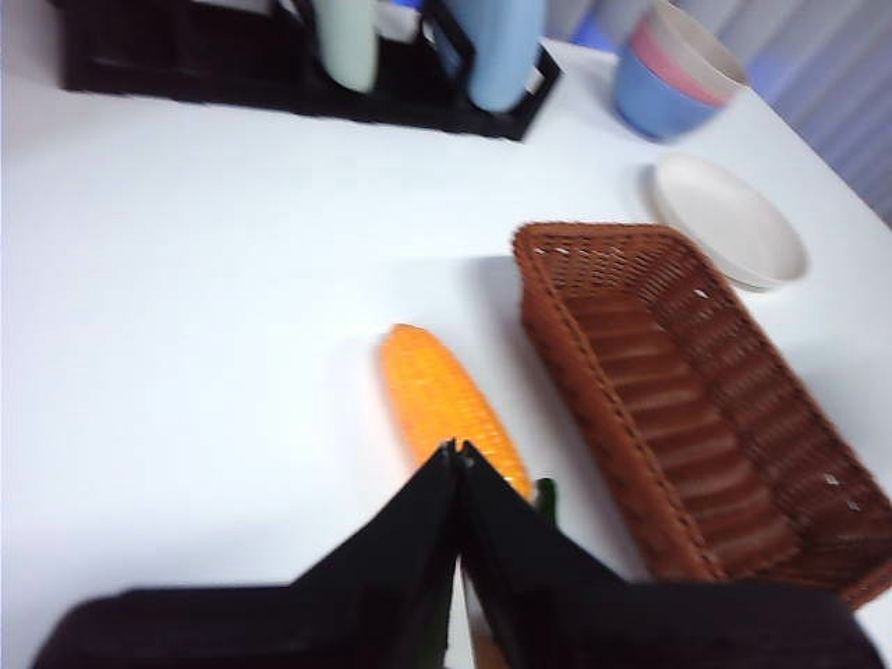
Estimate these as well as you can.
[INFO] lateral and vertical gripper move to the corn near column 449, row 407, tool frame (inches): left by 0.1; down by 3.2
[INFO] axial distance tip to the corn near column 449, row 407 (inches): 7.3
